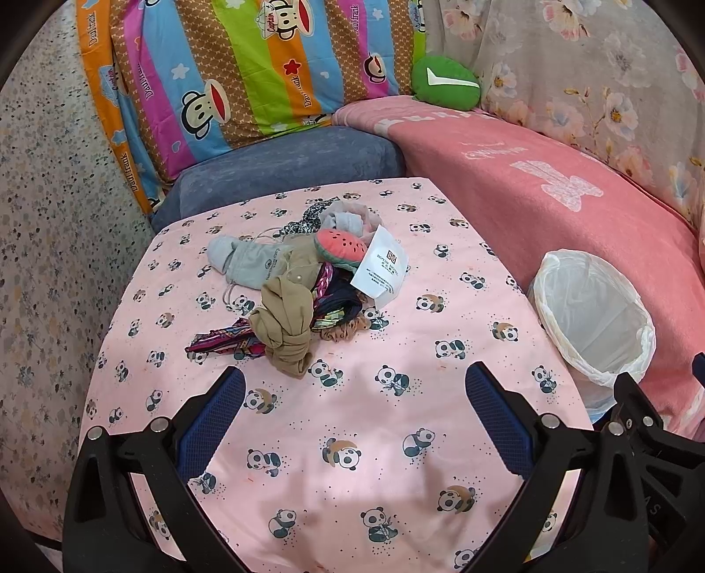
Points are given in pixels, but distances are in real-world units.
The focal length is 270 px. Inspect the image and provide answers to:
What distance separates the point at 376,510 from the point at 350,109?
1.236 metres

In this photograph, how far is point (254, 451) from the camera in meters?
0.216

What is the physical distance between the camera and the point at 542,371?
24.4 centimetres

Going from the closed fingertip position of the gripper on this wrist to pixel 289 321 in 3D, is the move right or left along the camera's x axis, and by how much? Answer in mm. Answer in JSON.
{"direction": "left", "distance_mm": 60}

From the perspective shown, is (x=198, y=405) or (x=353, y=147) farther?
(x=353, y=147)

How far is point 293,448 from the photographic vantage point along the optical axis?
8.65 inches

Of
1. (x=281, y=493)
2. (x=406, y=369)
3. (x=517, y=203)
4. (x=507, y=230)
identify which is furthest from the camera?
(x=507, y=230)

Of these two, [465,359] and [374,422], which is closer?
[374,422]

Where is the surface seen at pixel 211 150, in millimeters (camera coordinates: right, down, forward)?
(-535, -510, 830)

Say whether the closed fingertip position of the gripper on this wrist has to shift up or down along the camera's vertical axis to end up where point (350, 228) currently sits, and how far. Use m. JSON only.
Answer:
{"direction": "up", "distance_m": 0.119}

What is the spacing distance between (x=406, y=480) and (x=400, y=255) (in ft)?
0.911

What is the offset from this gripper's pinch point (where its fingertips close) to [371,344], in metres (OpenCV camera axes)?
(0.020, 0.029, 0.166)

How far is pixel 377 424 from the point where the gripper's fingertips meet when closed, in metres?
0.142

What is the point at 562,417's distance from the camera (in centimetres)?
20.2

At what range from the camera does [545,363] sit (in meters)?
0.249

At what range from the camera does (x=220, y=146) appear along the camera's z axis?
0.841 m

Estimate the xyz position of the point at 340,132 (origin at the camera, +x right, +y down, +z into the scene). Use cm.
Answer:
(-4.9, -59.6, 93.2)

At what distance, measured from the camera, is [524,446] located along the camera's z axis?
0.058 metres

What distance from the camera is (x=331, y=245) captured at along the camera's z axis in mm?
299

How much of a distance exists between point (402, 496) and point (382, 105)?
1.244 m

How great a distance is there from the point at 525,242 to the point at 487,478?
49.4cm

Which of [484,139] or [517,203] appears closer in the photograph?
[517,203]

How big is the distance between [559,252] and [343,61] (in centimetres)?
105.9

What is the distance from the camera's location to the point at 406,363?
277 mm

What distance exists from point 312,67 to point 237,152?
450 millimetres

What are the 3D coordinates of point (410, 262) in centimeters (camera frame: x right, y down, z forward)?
(8.2, -3.4, 38.2)

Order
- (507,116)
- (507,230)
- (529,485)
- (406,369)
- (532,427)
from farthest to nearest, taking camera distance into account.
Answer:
(507,116)
(507,230)
(406,369)
(532,427)
(529,485)
